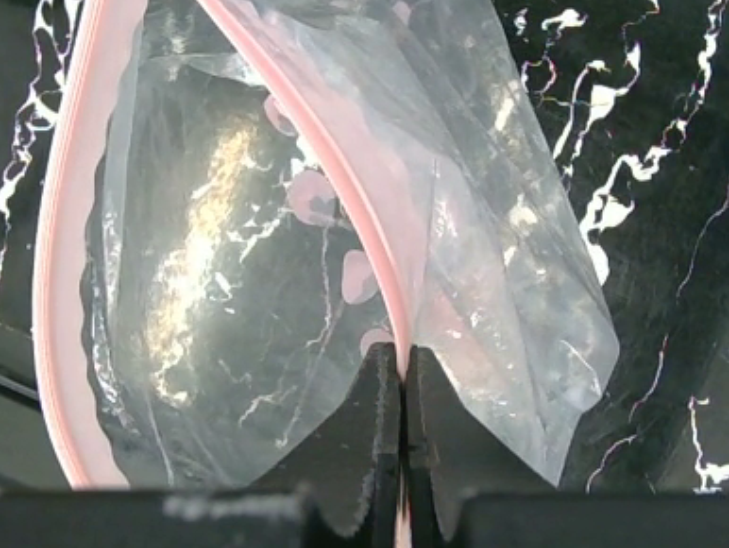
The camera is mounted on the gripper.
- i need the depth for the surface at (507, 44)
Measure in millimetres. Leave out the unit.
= 402
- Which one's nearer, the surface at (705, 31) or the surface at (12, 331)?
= surface at (705, 31)
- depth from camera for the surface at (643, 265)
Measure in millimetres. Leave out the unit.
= 406
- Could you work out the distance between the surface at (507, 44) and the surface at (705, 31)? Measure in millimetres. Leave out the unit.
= 108
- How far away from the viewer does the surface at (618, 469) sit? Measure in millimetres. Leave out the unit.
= 420
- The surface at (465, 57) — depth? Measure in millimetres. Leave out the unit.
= 402
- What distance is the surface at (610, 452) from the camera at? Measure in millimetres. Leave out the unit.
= 420
